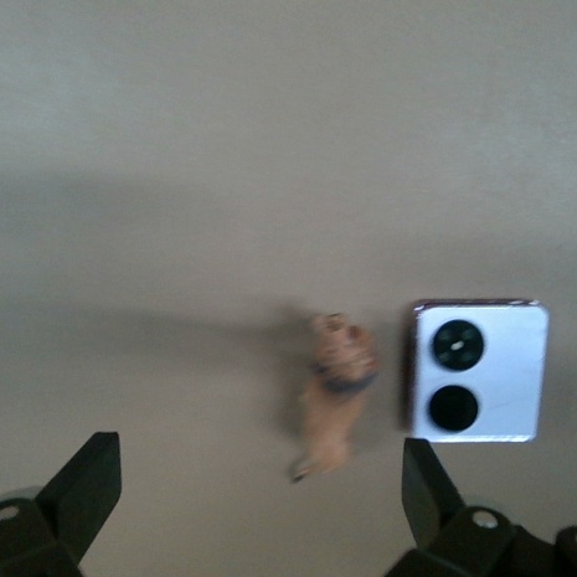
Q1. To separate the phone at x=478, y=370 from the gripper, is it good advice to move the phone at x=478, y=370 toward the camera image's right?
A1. Yes

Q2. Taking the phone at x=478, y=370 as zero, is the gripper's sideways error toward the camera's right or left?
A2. Left

